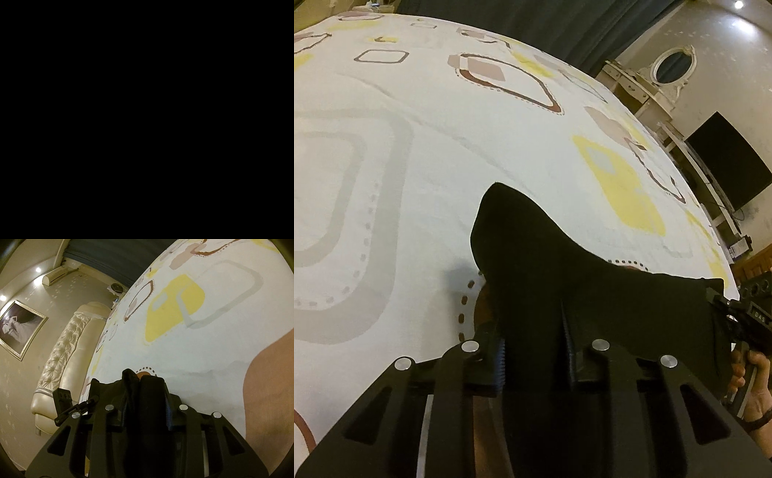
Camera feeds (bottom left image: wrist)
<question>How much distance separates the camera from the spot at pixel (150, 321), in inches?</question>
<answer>11.4</answer>
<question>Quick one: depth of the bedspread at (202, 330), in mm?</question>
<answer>139</answer>
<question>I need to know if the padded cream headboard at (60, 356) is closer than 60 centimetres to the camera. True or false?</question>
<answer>false</answer>
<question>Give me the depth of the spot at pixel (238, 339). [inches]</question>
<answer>3.5</answer>
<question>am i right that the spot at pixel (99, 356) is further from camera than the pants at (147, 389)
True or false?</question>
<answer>true</answer>
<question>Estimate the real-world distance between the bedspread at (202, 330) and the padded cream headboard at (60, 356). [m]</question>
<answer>1.404</answer>
